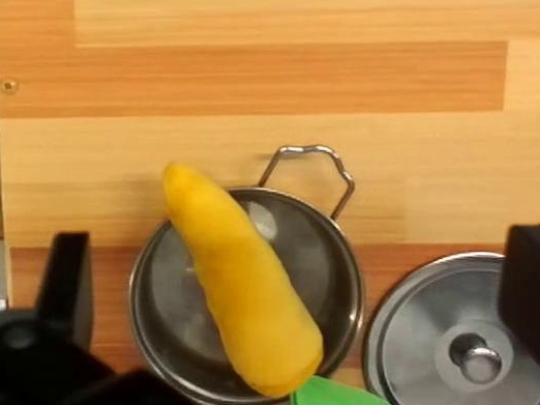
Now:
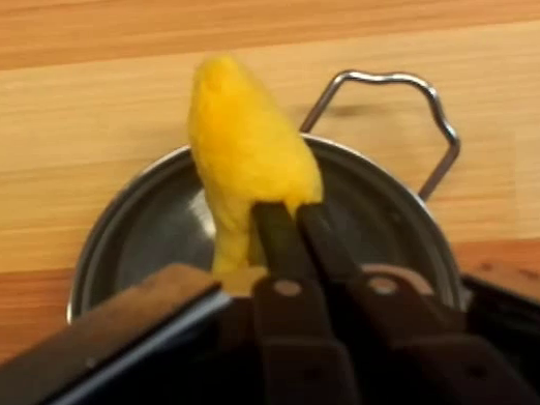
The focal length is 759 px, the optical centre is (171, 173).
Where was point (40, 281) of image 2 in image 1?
[106, 253]
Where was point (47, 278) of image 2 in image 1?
[110, 251]
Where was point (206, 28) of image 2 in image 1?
[222, 100]
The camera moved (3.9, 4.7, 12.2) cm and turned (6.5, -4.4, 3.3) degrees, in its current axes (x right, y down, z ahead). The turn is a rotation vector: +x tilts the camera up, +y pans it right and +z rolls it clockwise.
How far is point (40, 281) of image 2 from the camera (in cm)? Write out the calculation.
Same point in image 1: (106, 253)
Lens distortion: small
With the camera's turn undone = (106, 253) rotated by (-6.5, 4.4, -3.3) degrees = (171, 343)
Disparity in x = 171 - 40 = 131 px
Pixels from centre = 171 - 171 = 0 px
Depth = (focal length * move right - pixels from centre * move ahead) / disparity = (759 * 3.9 - 0 * 12.2) / 131 = (2960.1 - 0) / 131 = 2960.1 / 131 = 22.6 cm
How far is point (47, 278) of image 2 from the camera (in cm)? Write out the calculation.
Same point in image 1: (110, 251)
Lens distortion: small
With the camera's turn undone = (110, 251) rotated by (-6.5, 4.4, -3.3) degrees = (175, 341)
Disparity in x = 175 - 47 = 128 px
Pixels from centre = 175 - 171 = 4 px
Depth = (focal length * move right - pixels from centre * move ahead) / disparity = (759 * 3.9 - 4 * 12.2) / 128 = (2960.1 - 48.8) / 128 = 2911.3 / 128 = 22.7 cm
